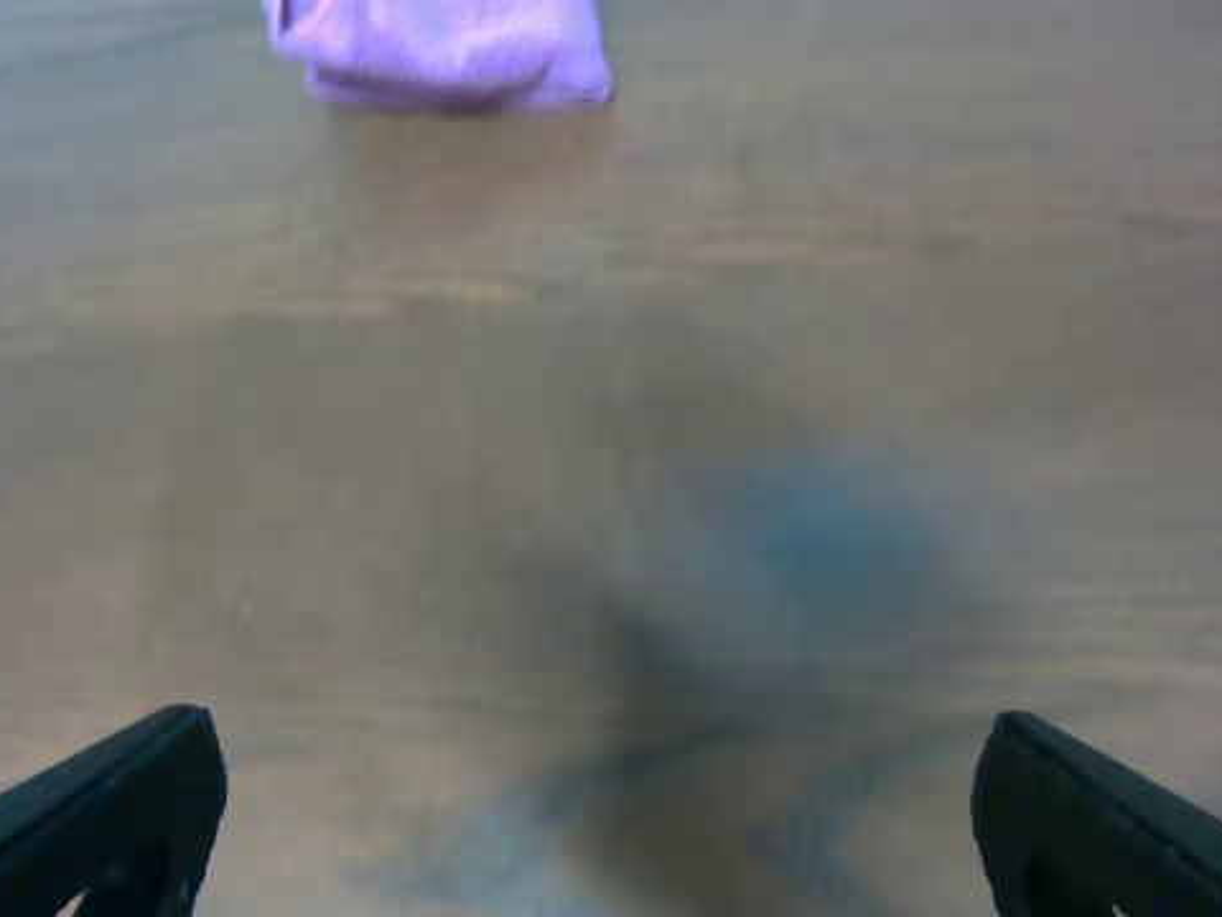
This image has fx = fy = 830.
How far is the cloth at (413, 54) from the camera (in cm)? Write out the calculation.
Actual span ~ 15.0 cm
Endpoints: (281, 54), (604, 54)
Apparent span = 604 - 281 = 323 px
Depth = focal length * actual span / apparent span = 830 * 15.0 / 323 = 38.5 cm
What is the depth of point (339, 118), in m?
0.43
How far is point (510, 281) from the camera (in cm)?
35.8
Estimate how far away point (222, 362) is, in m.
0.36
